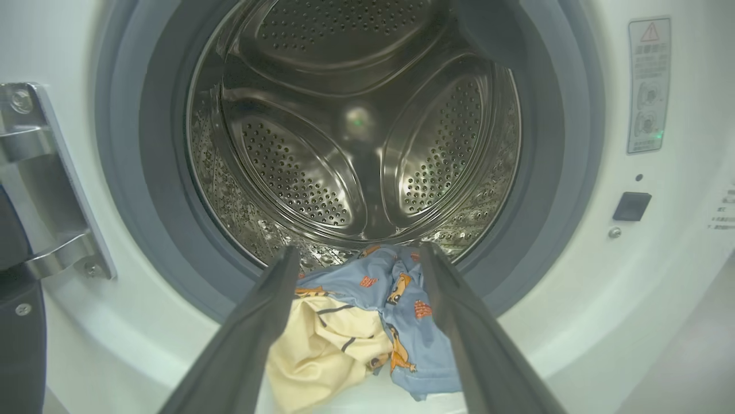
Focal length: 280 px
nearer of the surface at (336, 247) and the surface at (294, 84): The surface at (294, 84)
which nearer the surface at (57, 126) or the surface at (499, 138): The surface at (57, 126)
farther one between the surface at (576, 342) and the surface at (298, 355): The surface at (576, 342)
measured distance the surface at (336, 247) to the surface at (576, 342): 438 mm
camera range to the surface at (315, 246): 579 mm
